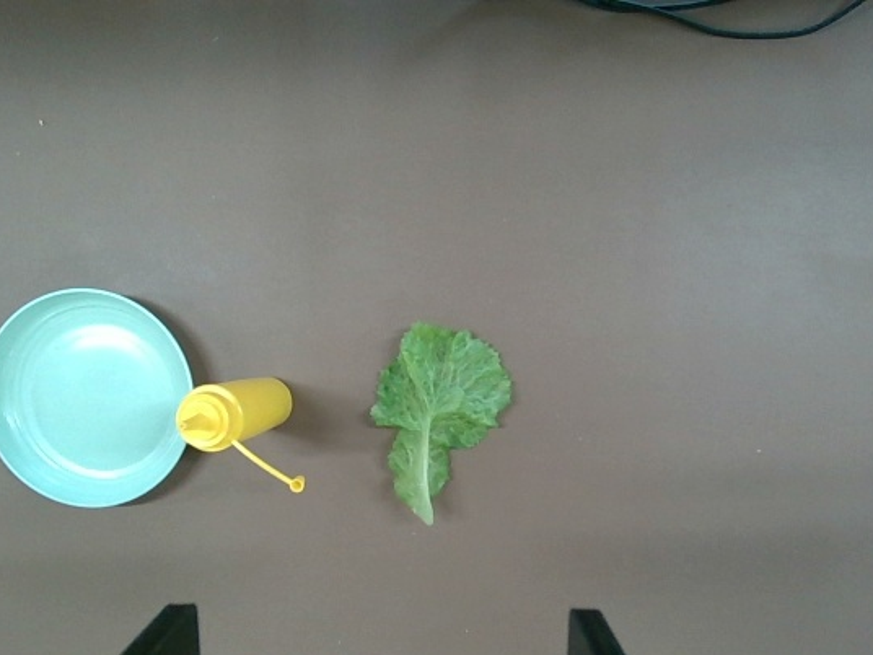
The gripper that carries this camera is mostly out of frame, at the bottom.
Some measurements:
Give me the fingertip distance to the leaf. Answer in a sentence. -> The separation between the fingertips and the leaf measures 394 mm.
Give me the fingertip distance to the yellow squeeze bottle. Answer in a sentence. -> The separation between the fingertips and the yellow squeeze bottle measures 303 mm.
